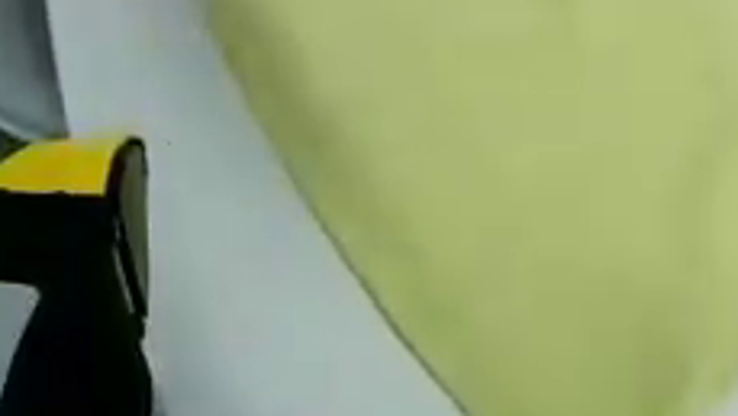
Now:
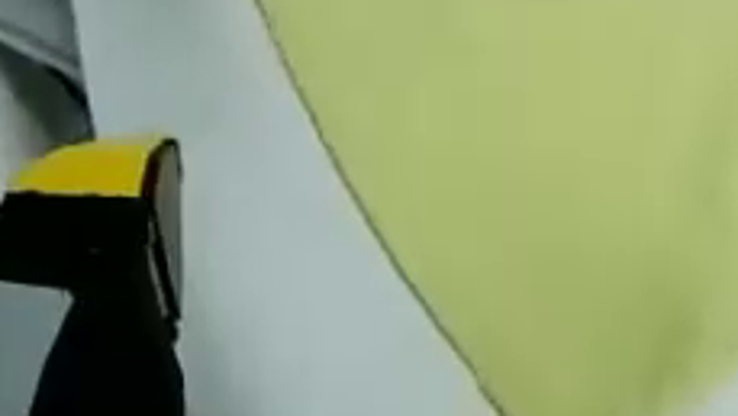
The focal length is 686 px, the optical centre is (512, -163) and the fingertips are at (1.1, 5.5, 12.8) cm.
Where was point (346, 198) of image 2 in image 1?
[332, 252]
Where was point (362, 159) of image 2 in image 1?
[347, 216]
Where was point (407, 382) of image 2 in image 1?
out of view
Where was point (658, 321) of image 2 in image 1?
[651, 353]
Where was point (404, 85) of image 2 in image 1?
[384, 142]
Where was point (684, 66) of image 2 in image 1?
[660, 108]
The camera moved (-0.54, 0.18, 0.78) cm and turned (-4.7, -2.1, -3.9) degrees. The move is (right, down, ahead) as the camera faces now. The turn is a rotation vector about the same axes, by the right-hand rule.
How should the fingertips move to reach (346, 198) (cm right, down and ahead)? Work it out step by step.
In image 1: (332, 252)
Lens distortion: too large to triangulate
Depth by eye ≈ 18.4 cm
Right of the camera ≈ -5.1 cm
Down from the camera ≈ 11.0 cm
Offset = (right, down, depth) - fingertips = (-5.1, 11.0, 18.4) - (1.1, 5.5, 12.8) = (-6.2, 5.5, 5.6) cm
Between the fingers? no
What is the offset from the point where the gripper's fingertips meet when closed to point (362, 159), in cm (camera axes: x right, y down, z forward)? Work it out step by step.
In image 1: (347, 216)
Lens distortion: too large to triangulate
Depth by eye ≈ 19.3 cm
Right of the camera ≈ -4.7 cm
Down from the camera ≈ 10.0 cm
Offset = (right, down, depth) - fingertips = (-4.7, 10.0, 19.3) - (1.1, 5.5, 12.8) = (-5.8, 4.5, 6.5) cm
Between the fingers? no
